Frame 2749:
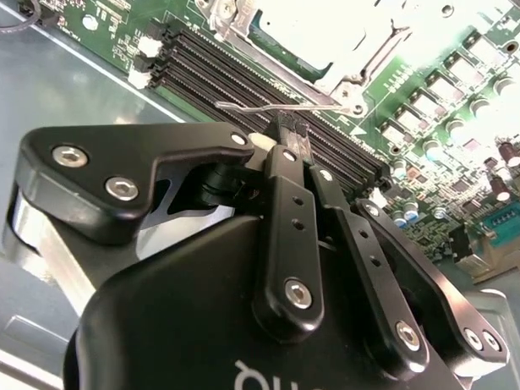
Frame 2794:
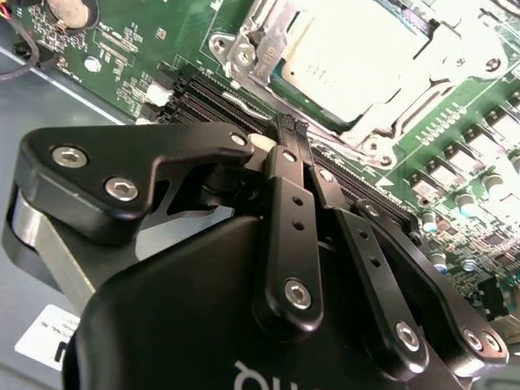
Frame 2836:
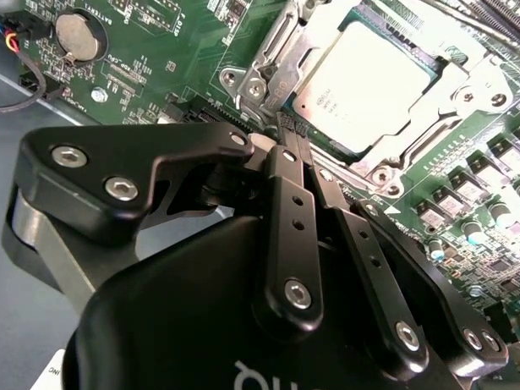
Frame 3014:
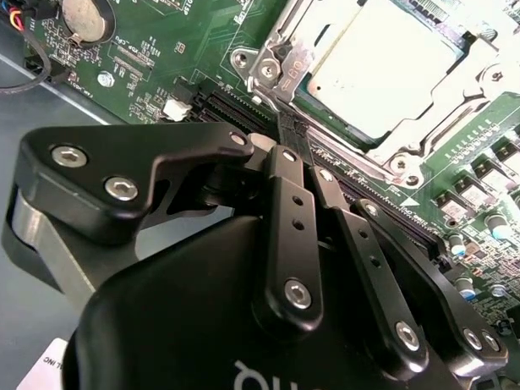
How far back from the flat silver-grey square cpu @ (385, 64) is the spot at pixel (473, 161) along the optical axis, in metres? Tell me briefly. Estimated 0.020 m.
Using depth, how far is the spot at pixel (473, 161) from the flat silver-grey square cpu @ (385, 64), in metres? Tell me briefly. 0.061 m
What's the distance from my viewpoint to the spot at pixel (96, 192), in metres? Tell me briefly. The depth is 0.069 m.
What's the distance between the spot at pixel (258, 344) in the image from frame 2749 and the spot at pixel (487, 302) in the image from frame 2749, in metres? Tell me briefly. About 0.165 m apart.
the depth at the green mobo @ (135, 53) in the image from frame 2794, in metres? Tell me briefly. Estimated at 0.162 m.
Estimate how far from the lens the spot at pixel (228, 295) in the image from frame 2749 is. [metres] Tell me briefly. Roughly 0.069 m.
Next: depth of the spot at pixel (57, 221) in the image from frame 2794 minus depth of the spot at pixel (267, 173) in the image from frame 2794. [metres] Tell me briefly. That's about -0.043 m.
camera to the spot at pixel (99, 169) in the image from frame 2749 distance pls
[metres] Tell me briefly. Approximately 0.074 m.
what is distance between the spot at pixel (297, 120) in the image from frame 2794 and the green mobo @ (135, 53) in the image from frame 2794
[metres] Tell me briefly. ~0.085 m
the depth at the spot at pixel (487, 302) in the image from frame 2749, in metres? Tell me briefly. It's roughly 0.174 m from the lens.
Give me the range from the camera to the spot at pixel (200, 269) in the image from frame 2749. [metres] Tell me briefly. 0.071 m.
